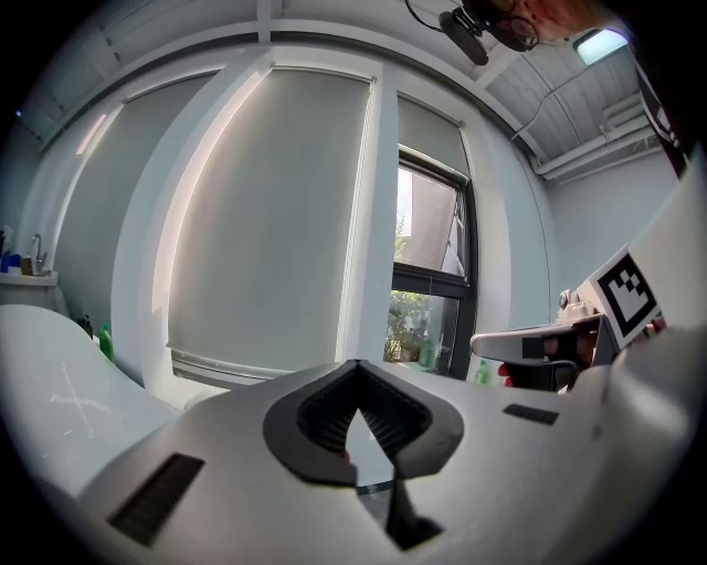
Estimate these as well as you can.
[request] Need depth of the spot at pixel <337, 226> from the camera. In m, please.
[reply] 0.687 m.
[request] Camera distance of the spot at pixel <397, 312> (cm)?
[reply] 90.8 cm.
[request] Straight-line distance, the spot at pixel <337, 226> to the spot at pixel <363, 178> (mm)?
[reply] 237 mm.
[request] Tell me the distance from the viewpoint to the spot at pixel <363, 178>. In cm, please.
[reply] 64.0 cm.
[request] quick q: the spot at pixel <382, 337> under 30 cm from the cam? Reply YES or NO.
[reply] NO.
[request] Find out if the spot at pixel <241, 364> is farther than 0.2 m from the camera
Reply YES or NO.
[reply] YES.
